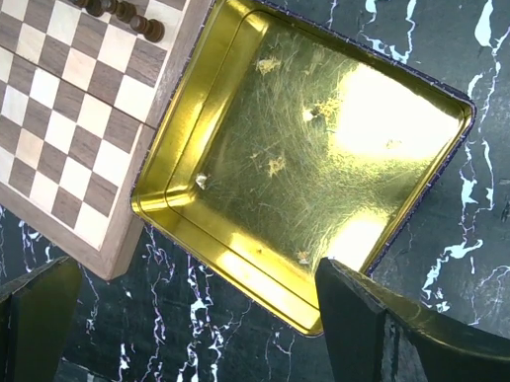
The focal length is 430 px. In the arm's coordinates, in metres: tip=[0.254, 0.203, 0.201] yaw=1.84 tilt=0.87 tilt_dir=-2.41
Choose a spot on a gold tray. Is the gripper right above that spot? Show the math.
Gold tray: at (310, 135)
Going straight down, the gripper lands at: (319, 213)
Error right in the image ≈ -0.007 m
Error up in the image ≈ 0.056 m
Image right, in the arm's axes = (cos(yaw), sin(yaw)) = (cos(1.84), sin(1.84)) = (-0.266, 0.964)
Image up, in the arm's axes = (-sin(yaw), cos(yaw)) = (-0.964, -0.266)
Move = error right × image right + error up × image up = -0.007 × (-0.266, 0.964) + 0.056 × (-0.964, -0.266) = (-0.052, -0.022) m
Goal = tip + move = (0.254, 0.203) + (-0.052, -0.022) = (0.202, 0.181) m
Distance to move = √((-0.052)² + (-0.022)²) = 0.056 m
Lined up (within 0.02 m)? 0.056 ≥ 0.02, so no
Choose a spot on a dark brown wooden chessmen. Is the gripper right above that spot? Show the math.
Dark brown wooden chessmen: at (147, 27)
Going straight down, the gripper lands at: (319, 213)
Error right in the image ≈ -0.120 m
Error up in the image ≈ 0.136 m
Image right, in the arm's axes = (cos(yaw), sin(yaw)) = (cos(1.84), sin(1.84)) = (-0.266, 0.964)
Image up, in the arm's axes = (-sin(yaw), cos(yaw)) = (-0.964, -0.266)
Move = error right × image right + error up × image up = -0.120 × (-0.266, 0.964) + 0.136 × (-0.964, -0.266) = (-0.099, -0.152) m
Goal = tip + move = (0.254, 0.203) + (-0.099, -0.152) = (0.155, 0.051) m
Distance to move = √((-0.099)² + (-0.152)²) = 0.181 m
Lined up (within 0.02 m)? 0.181 ≥ 0.02, so no
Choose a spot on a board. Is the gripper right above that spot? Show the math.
Board: at (51, 84)
Going straight down, the gripper lands at: (319, 213)
Error right in the image ≈ -0.230 m
Error up in the image ≈ 0.106 m
Image right, in the arm's axes = (cos(yaw), sin(yaw)) = (cos(1.84), sin(1.84)) = (-0.266, 0.964)
Image up, in the arm's axes = (-sin(yaw), cos(yaw)) = (-0.964, -0.266)
Move = error right × image right + error up × image up = -0.230 × (-0.266, 0.964) + 0.106 × (-0.964, -0.266) = (-0.041, -0.250) m
Goal = tip + move = (0.254, 0.203) + (-0.041, -0.250) = (0.213, -0.047) m
Distance to move = √((-0.041)² + (-0.250)²) = 0.253 m
Lined up (within 0.02 m)? 0.253 ≥ 0.02, so no
